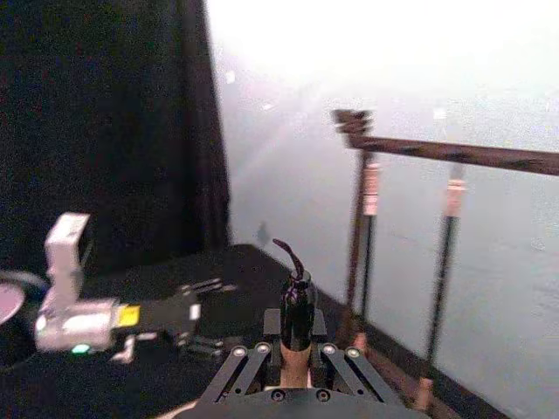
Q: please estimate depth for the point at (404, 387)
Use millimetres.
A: 341 mm.
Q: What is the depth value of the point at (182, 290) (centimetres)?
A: 44.9 cm.
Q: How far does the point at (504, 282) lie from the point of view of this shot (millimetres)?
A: 402 mm.
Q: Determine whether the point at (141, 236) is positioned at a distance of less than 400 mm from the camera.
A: No.
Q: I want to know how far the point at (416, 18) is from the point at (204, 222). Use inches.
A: 30.6 in.
